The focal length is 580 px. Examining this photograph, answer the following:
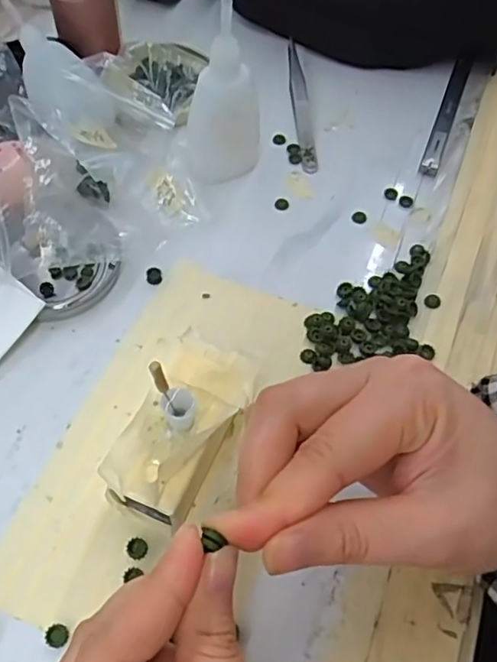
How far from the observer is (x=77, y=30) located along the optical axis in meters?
0.405

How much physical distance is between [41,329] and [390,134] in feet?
0.847

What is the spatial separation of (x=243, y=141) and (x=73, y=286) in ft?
0.439

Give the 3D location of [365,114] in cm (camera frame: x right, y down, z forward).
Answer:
(7.7, -14.5, 41.4)

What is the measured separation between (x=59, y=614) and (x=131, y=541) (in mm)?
41

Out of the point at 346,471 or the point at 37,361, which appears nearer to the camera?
the point at 346,471

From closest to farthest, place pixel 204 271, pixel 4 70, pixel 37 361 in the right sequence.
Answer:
pixel 37 361, pixel 204 271, pixel 4 70

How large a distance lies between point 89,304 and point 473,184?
0.789 ft

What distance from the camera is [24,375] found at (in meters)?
0.291

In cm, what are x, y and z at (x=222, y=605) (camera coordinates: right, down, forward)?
(-0.8, 8.0, 16.4)

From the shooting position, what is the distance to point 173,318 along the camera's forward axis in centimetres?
31.6

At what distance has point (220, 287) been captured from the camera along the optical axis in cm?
32.8

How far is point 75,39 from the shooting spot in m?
0.412

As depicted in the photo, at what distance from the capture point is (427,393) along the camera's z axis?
7.47 inches

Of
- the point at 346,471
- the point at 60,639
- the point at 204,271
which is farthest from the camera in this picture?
the point at 204,271

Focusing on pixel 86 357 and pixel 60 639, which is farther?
pixel 86 357

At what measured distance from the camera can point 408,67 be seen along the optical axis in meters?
0.445

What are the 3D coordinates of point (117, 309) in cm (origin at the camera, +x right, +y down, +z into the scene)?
(-7.3, -1.0, 31.7)

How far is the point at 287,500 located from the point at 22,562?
0.138m

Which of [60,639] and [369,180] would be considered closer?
[60,639]

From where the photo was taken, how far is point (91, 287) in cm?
32.3

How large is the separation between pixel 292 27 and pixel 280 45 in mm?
14

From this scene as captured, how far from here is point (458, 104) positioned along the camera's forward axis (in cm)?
41.7
